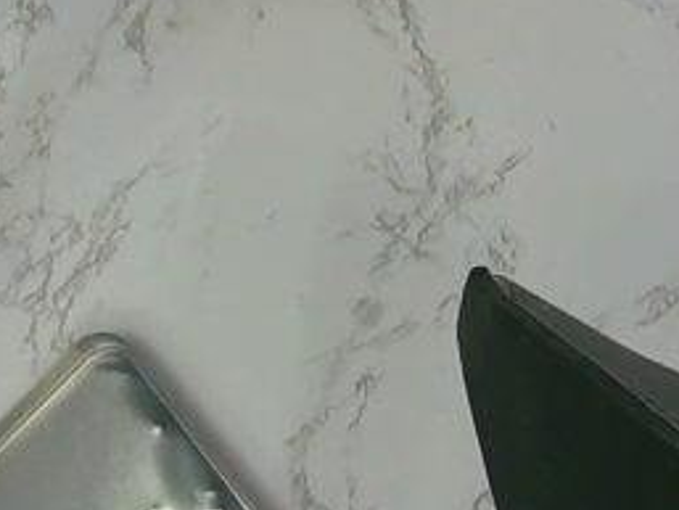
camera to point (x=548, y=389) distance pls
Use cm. About 11.9 cm.
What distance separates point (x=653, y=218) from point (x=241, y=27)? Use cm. That's roughly 22.4 cm.
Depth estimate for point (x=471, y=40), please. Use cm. 48.2 cm or so.
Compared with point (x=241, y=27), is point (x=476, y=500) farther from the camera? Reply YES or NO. NO
